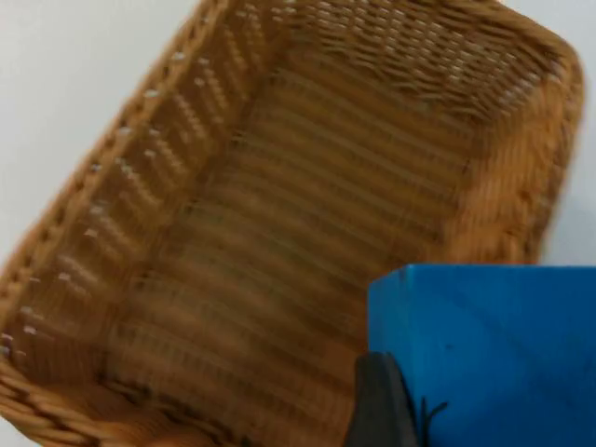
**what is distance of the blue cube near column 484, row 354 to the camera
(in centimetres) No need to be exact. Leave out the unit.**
10

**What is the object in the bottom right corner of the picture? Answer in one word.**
Block

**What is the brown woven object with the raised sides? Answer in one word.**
Basket

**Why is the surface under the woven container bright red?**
The surface isn't red; it is a pale whitish grey.

